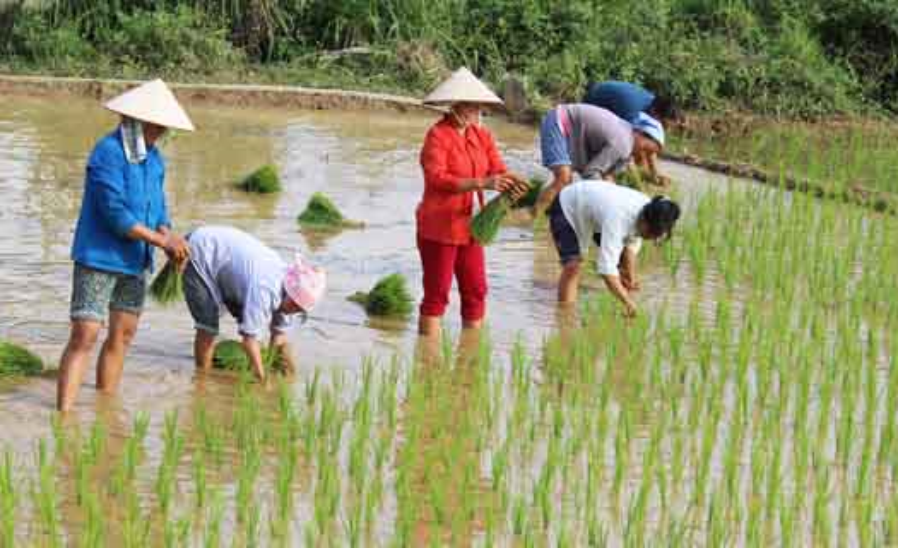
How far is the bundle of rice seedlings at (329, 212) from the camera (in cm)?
1679.5
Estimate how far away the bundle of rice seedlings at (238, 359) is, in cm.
1164.5
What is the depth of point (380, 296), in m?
13.480
